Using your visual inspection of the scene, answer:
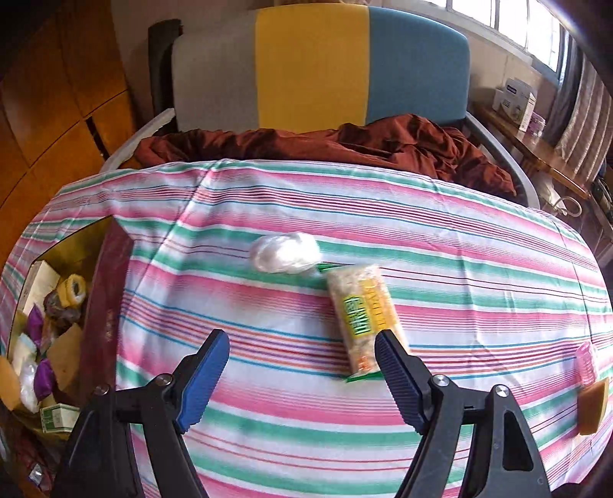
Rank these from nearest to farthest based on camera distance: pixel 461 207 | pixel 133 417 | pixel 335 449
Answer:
pixel 133 417 < pixel 335 449 < pixel 461 207

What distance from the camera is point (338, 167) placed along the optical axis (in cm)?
32.5

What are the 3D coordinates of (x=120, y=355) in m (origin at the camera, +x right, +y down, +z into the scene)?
(-0.187, 0.092, 0.178)

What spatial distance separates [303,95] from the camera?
0.645 m

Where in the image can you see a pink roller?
(586, 362)

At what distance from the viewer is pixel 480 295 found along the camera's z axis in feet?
0.678

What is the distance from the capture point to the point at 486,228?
10.16 inches

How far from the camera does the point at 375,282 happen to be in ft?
0.655

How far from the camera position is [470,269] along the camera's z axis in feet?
0.736

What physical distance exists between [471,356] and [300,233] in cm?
20.7

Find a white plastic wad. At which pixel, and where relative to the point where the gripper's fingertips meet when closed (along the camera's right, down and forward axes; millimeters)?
(286, 251), offset (-14, -50, 66)

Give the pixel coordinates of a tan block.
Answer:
(592, 406)

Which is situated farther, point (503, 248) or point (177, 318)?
point (503, 248)

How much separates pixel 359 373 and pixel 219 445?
128mm

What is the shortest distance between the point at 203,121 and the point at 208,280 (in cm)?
85.5

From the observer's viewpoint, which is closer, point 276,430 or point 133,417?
point 133,417

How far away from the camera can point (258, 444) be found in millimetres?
143

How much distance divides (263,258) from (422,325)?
0.159 meters

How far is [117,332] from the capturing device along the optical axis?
18.9 centimetres

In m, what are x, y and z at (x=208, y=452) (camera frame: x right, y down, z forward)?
(-0.075, 0.149, 0.135)

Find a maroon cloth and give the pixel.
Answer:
(345, 146)
